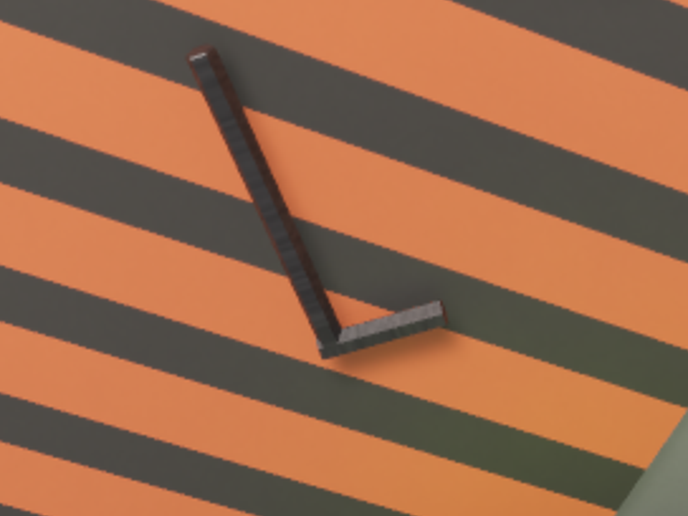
What depth would a depth sensor at the camera report for the hex key at (287,228)? Use mm. Answer in JSON.
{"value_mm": 192}
What depth does the camera see the spot at (160,479) at? Use mm. Answer in JSON.
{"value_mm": 226}
The spot at (289,24) is how far from the camera? Use mm. Answer in JSON.
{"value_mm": 178}
What is the distance between the camera and the spot at (87,201)? Use mm. Answer in JSON.
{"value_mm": 195}
depth from camera for the spot at (49,287)
Use mm. Answer in JSON.
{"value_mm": 204}
Please tell me the depth of the spot at (264,130) as seen from the camera. Use mm. Answer in JSON.
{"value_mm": 187}
Could you work out the distance between the spot at (49,287) and the hex key at (287,228)? Use mm. Answer in JSON.
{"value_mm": 43}
